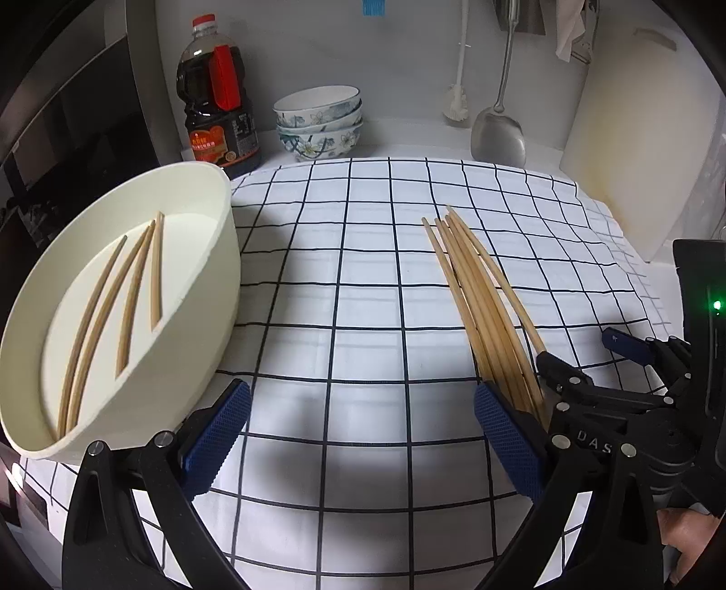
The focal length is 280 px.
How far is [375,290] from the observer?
0.21m

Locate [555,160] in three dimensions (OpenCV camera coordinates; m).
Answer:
(0.382, -0.284, 0.401)

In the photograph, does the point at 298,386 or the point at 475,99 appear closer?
the point at 298,386

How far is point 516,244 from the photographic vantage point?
0.25 m

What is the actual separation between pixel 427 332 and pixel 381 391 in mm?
53

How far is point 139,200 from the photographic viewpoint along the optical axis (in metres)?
0.22

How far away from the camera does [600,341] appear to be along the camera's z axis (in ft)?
0.58

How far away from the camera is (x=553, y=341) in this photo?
0.18 m

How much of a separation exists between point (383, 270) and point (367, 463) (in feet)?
0.47

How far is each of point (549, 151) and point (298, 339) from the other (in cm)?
55.5

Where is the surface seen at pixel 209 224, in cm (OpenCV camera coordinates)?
(-14.5, -7.5, 22.6)

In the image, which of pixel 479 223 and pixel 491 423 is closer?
pixel 491 423

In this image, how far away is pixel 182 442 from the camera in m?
0.06

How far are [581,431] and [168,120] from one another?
606 millimetres

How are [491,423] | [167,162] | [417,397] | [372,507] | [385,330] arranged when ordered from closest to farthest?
[491,423] < [372,507] < [417,397] < [385,330] < [167,162]

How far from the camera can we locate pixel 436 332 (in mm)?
187

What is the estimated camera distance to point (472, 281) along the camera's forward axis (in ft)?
0.69

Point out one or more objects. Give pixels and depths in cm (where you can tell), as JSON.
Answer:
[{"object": "white cutting board", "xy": [645, 136]}, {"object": "soy sauce bottle", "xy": [218, 91], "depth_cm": 23.8}, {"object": "hanging metal spatula", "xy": [499, 132], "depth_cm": 30.4}, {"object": "cream oval basin", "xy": [218, 291], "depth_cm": 13.7}]
